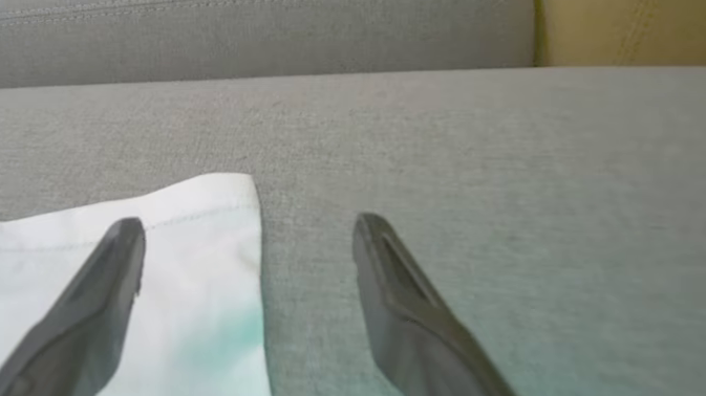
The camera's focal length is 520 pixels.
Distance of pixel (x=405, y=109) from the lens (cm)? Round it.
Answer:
21 cm
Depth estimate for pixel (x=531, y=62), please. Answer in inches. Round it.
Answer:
16 in
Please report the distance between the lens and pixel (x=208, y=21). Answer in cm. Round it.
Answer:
36 cm
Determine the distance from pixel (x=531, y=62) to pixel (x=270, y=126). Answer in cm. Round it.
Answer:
27 cm
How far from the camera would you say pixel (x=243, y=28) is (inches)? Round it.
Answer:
14 in
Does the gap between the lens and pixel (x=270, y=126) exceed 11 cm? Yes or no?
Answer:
Yes
